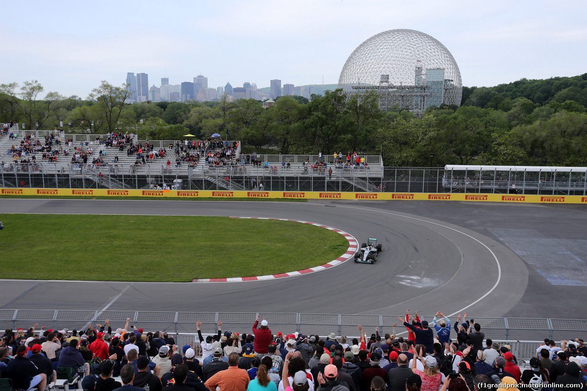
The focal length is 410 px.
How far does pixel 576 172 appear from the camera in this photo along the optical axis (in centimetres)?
4084

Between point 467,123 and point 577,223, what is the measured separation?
22305 mm

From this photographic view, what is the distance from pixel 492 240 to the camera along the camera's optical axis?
90.8 ft

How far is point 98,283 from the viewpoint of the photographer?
1977 centimetres

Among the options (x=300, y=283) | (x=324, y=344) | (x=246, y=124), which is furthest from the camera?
(x=246, y=124)

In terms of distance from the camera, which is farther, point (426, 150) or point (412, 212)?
point (426, 150)

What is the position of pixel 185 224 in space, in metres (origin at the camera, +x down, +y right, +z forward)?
(2.27, -8.48, 31.91)

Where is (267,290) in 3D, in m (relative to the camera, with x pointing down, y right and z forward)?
(4.45, -1.24, 19.05)

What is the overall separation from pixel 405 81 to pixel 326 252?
206ft

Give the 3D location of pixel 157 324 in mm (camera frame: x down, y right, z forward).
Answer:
(4734, -4979, 14938)

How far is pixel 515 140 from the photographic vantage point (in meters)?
48.5

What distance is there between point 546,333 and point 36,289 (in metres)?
21.1

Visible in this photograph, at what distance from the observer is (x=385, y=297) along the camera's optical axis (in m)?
18.3

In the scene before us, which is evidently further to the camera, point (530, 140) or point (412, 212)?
point (530, 140)

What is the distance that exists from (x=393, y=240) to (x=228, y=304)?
14324 mm

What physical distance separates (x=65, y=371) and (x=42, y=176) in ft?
140

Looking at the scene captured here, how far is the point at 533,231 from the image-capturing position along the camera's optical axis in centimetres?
3002

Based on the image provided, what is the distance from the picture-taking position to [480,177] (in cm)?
4156

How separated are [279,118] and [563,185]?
1346 inches

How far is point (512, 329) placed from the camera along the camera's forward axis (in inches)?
565

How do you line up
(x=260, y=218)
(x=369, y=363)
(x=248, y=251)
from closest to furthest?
1. (x=369, y=363)
2. (x=248, y=251)
3. (x=260, y=218)

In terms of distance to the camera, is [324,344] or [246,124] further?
[246,124]

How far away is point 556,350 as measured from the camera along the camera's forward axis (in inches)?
384
